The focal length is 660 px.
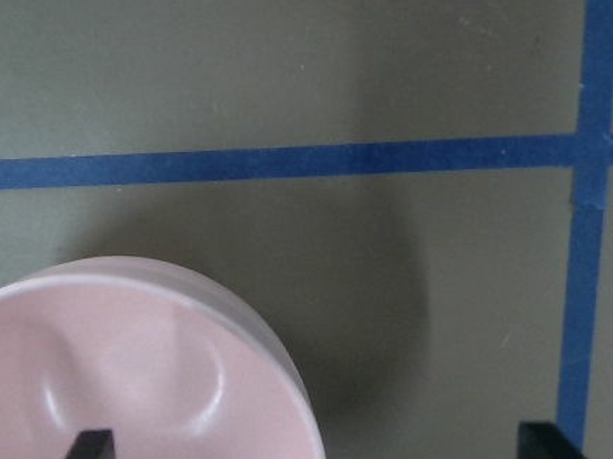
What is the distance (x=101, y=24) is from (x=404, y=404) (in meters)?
0.159

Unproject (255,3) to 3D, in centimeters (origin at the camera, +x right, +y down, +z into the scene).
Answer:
(-1.5, -6.6, 19.0)

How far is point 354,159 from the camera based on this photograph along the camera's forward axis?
20.4 cm

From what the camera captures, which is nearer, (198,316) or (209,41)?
(209,41)

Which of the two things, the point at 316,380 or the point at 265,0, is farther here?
the point at 316,380

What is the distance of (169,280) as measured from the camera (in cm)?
17.7

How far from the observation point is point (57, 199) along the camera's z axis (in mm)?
210

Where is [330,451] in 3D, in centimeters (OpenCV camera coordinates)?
(0.8, 7.9, 23.9)

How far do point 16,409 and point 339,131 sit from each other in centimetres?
13.9

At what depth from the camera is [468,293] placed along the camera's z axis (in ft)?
0.716

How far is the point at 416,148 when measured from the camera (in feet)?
0.666

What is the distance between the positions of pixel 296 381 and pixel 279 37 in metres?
0.098

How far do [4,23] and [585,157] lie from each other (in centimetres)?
17.9

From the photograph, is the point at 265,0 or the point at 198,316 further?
the point at 198,316

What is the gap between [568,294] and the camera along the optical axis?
0.715 feet

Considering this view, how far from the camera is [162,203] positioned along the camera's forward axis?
210 mm

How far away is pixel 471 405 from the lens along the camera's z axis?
9.12 inches

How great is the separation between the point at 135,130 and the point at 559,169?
130 mm

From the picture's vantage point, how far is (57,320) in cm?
21.6

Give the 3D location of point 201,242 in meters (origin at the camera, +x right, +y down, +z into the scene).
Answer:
(-0.034, 0.004, 0.214)

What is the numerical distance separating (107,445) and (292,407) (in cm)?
6.3
